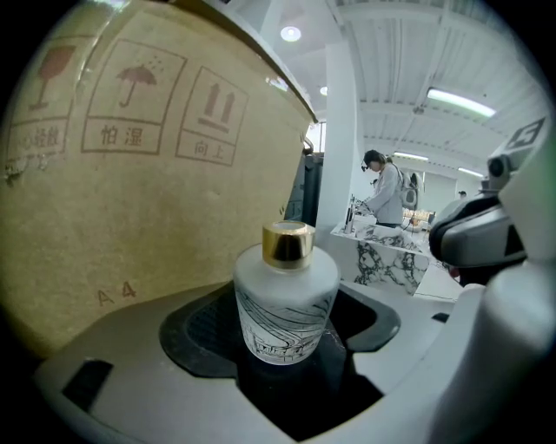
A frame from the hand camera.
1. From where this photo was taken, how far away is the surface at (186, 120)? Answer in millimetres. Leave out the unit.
62
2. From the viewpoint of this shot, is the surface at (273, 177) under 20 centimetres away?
yes
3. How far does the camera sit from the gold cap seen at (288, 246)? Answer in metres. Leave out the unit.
0.074
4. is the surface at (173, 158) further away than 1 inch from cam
yes
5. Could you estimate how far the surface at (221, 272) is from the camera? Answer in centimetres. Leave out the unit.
14.5
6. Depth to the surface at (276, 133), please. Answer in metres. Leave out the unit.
0.136
